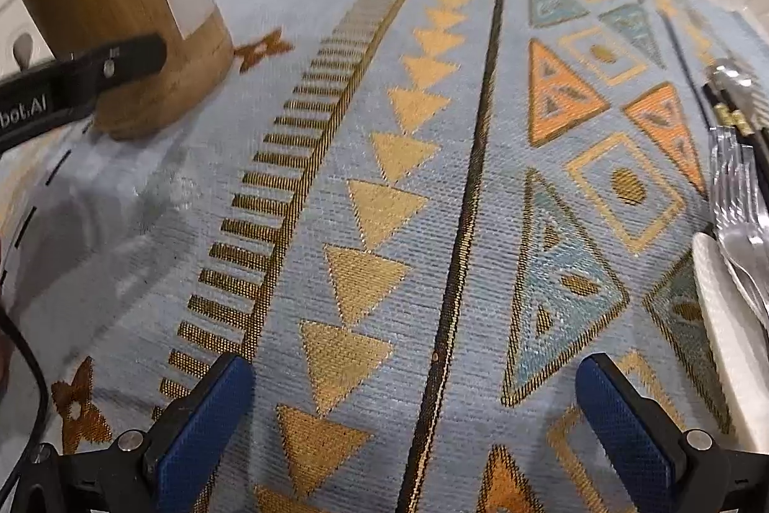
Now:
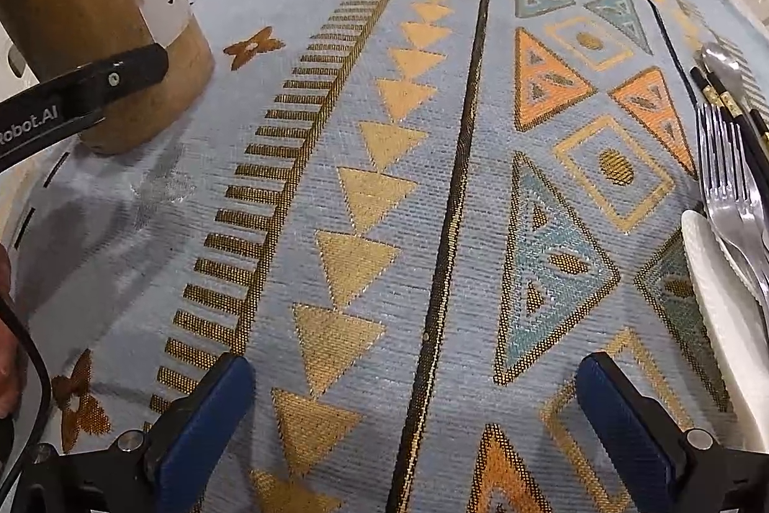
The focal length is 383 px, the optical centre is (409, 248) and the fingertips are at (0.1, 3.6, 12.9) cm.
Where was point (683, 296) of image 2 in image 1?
[690, 319]
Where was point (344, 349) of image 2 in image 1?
[351, 368]
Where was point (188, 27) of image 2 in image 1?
[211, 16]
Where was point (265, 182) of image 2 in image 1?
[273, 193]
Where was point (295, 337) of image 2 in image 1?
[302, 354]
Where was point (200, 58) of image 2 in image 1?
[222, 49]
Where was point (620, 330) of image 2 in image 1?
[628, 352]
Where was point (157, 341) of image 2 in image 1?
[161, 352]
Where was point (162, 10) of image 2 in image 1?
out of view
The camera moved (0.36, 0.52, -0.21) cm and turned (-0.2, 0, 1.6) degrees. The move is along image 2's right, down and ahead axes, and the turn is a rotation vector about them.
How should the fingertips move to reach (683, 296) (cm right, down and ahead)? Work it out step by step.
In image 1: (690, 319)
Lens distortion: too large to triangulate
Depth ≈ 11.6 cm
Right of the camera ≈ 10.3 cm
Down from the camera ≈ 1.8 cm
From the fingertips = (right, down, depth) − fingertips = (10.3, 1.8, 11.6) − (0.1, 3.6, 12.9) = (10.2, -1.8, -1.3) cm
Between the fingers? no
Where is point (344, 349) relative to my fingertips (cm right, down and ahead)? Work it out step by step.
In image 1: (351, 368)
Lens distortion: small
Without the rotation = (351, 368) rotated by (0.2, 0, -1.6) degrees = (354, 368)
Shift in y = 368 − 349 = 19 px
Pixels from centre = 368 − 248 = 120 px
Depth = (focal length × move down − pixels from centre × move ahead) ÷ shift = (383 × 0.52 − 120 × (-0.21)) ÷ 19 = (199.16 − (-25.2)) ÷ 19 = 224.36 ÷ 19 = 11.8 cm
Right of the camera = (x − centre x) × depth ÷ focal length = (344 − 409) × 11.8 ÷ 383 = -2.0 cm
Down from the camera = (y − centre y) × depth ÷ focal length = (349 − 248) × 11.8 ÷ 383 = 3.1 cm
From the fingertips = (right, down, depth) − fingertips = (-2.0, 3.1, 11.8) − (0.1, 3.6, 12.9) = (-2.1, -0.5, -1.1) cm
Between the fingers? maybe
